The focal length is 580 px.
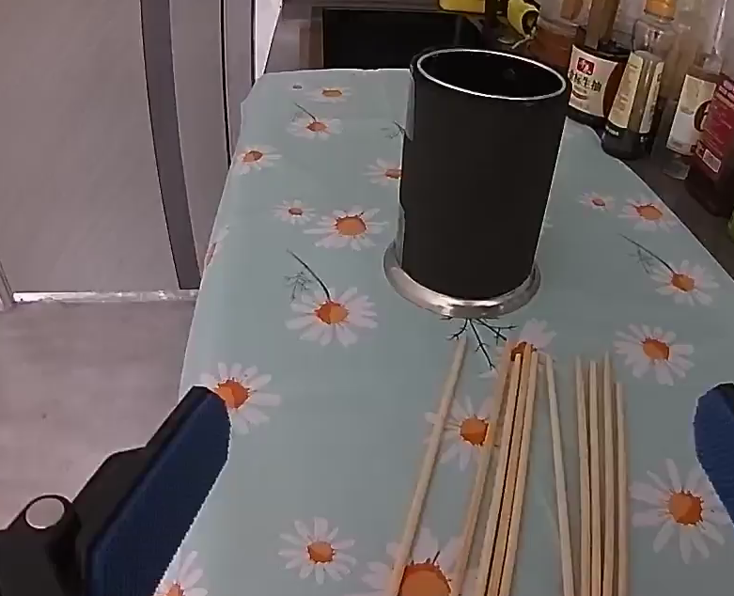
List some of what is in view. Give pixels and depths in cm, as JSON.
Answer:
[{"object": "black utensil holder", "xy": [477, 185], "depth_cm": 34.8}]

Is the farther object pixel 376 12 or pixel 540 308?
pixel 376 12

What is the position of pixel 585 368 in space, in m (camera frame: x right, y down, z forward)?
(0.145, 0.050, 0.369)

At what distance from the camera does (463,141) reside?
33.3 cm

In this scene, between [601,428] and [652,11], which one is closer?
[601,428]

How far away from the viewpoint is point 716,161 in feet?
1.655

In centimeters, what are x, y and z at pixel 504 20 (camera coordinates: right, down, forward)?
(26.8, -56.6, 106.6)

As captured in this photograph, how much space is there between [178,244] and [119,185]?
0.241 metres

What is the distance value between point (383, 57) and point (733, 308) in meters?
0.954

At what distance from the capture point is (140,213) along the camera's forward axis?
149.4cm

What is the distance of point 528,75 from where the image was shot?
378 mm

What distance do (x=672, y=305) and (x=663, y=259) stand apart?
0.204 feet

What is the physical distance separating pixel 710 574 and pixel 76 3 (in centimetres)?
146.6

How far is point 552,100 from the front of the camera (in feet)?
1.046

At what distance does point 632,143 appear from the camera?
59.7 centimetres

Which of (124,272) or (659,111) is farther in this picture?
(124,272)

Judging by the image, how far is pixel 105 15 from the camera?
113.4 cm

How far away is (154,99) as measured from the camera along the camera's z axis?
4.221ft
